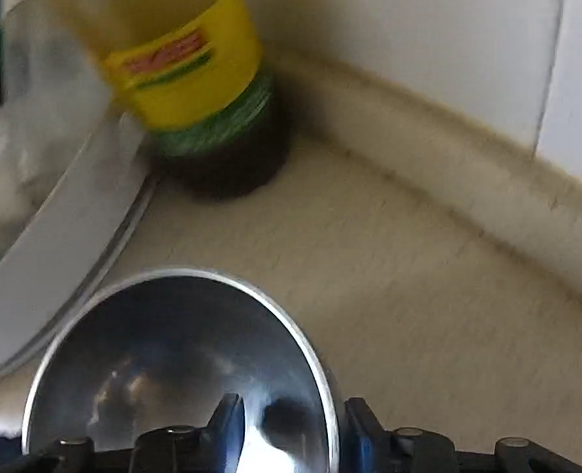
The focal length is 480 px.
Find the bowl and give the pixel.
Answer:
(157, 362)

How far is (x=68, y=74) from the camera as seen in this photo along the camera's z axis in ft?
0.69

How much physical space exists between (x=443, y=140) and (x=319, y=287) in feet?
0.26

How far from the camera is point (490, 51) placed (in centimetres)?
14.7

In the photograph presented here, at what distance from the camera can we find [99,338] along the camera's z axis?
15.8cm

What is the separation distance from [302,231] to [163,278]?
87mm

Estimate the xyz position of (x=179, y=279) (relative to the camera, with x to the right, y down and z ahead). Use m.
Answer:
(-0.034, 0.013, 0.148)

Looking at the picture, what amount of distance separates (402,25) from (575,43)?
0.07 m

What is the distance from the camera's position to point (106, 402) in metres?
0.16

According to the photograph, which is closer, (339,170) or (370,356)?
(370,356)

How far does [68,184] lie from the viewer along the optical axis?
0.19m

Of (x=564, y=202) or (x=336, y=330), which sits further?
(x=336, y=330)

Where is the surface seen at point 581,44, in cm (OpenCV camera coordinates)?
(8.4, -5.9, 11.7)

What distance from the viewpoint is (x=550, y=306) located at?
0.581 feet

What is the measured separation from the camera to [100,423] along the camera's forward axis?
158 millimetres

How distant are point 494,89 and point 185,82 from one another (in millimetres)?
112

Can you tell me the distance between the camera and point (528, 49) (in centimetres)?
13.5

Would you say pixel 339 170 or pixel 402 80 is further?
pixel 339 170
